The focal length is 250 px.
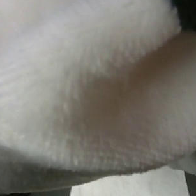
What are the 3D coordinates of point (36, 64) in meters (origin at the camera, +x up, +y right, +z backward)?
(0.007, -0.013, -0.054)

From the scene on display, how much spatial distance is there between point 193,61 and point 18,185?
5.3 cm

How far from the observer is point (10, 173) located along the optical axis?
0.206ft

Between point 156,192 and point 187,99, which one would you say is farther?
point 156,192

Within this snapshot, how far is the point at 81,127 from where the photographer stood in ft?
0.184

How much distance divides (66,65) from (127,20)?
0.053 ft

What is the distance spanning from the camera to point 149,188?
0.179m

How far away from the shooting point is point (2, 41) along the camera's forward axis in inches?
2.31

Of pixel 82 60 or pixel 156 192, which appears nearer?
pixel 82 60

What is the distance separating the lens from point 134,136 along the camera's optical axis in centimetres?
5.8

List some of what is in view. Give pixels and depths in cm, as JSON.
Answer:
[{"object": "plush pillowcase", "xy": [87, 83], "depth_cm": 5.5}]

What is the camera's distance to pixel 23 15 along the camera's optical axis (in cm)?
5.8

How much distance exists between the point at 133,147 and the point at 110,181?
16.5 cm

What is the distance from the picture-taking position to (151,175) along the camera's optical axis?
0.175 metres

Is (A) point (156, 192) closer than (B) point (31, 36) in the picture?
No

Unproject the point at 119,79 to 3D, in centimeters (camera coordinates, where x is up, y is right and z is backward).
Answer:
(0.4, 0.5, -5.7)

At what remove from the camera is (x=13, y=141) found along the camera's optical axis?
5.6 centimetres
